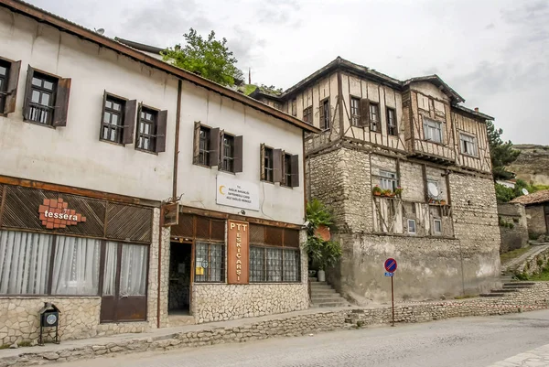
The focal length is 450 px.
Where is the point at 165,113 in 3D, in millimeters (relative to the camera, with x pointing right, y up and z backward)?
(-3207, 2039, -13062)

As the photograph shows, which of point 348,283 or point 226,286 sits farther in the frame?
point 348,283

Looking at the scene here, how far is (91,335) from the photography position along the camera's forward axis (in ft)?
34.9

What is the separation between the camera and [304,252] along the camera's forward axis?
1684cm

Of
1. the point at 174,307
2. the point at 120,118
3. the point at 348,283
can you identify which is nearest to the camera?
the point at 120,118

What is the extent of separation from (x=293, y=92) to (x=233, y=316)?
42.8ft

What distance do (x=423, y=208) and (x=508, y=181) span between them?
119 ft

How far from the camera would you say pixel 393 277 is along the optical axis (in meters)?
19.4

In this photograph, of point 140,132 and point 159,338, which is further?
point 140,132

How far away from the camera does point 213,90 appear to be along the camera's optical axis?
14664 millimetres

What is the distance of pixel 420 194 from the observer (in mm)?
22109

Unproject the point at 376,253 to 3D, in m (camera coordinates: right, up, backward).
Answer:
(4.37, -2.98, -19.09)

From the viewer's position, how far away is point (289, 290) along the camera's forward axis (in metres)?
15.8

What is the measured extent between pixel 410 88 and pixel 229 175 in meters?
12.0

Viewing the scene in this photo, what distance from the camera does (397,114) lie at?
22047 millimetres

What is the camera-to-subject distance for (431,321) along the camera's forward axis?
1691 cm

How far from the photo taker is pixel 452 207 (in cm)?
2317

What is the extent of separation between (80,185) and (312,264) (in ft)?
34.9

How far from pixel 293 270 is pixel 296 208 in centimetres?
236

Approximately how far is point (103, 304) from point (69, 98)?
206 inches

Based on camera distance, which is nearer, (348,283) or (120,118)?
(120,118)

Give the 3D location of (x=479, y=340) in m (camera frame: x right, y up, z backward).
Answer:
(5.31, -4.09, -11.56)

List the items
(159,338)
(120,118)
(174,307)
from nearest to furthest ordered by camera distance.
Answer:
(159,338)
(120,118)
(174,307)
